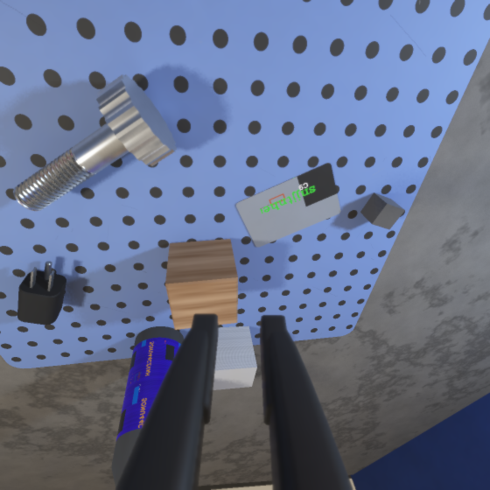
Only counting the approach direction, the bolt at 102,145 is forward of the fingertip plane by nine centimetres.
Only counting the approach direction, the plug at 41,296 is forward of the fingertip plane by nine centimetres.
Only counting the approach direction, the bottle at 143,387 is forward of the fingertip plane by six centimetres.
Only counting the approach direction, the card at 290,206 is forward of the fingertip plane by fifteen centimetres.
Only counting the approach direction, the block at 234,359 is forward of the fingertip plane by ten centimetres.
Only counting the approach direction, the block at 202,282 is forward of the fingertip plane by eight centimetres.
